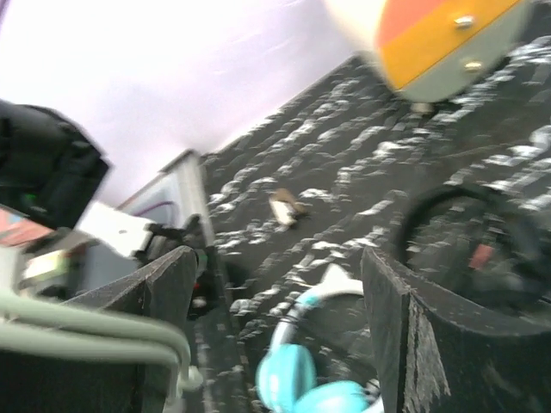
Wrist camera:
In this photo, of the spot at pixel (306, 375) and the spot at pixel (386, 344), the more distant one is the spot at pixel (306, 375).
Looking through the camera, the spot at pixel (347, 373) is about 0.481 m away.
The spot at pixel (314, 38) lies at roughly 0.777 m from the camera.
